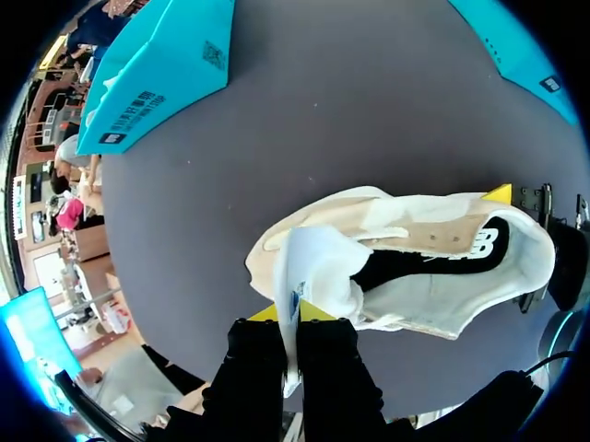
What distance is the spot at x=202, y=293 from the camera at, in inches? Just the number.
11.3
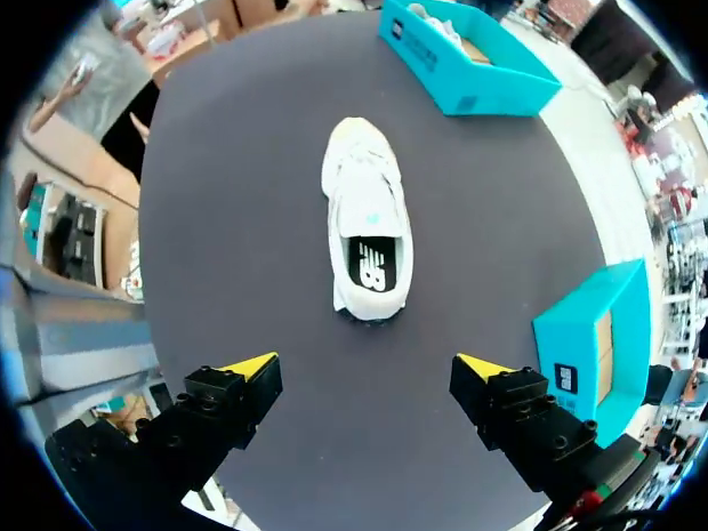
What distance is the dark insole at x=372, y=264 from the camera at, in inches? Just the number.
9.8
